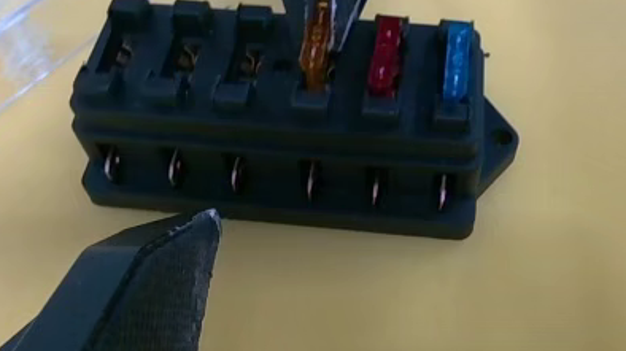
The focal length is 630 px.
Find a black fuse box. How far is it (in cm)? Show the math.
Pixel: (199, 118)
Opposite edges: (72, 98), (516, 136)
Size in pixels = √((516 - 72)² + (136 - 98)²) = 446 px
Actual size ≈ 10.2 cm
Distance = focal length × actual size / size in pixels = 630 × 10.2 / 446 = 14.4 cm
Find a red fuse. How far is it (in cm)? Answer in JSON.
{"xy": [385, 64], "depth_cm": 13.1}
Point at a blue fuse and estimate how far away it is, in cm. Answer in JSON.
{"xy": [459, 32], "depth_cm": 13.7}
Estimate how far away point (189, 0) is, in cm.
14.3
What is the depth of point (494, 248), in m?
0.14
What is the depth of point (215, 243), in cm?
10.1
